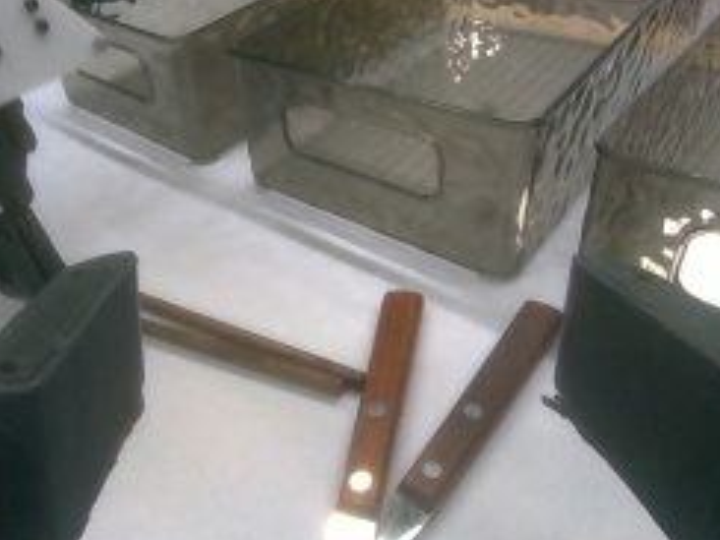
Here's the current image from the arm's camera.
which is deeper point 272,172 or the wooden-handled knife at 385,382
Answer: point 272,172
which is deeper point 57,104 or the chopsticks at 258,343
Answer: point 57,104
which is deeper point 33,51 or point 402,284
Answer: point 402,284
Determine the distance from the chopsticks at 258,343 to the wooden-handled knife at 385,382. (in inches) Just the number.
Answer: 2
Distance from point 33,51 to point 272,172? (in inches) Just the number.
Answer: 6
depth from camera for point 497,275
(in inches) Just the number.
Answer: 11
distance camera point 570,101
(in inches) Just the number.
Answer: 10
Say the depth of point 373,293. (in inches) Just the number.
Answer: 11
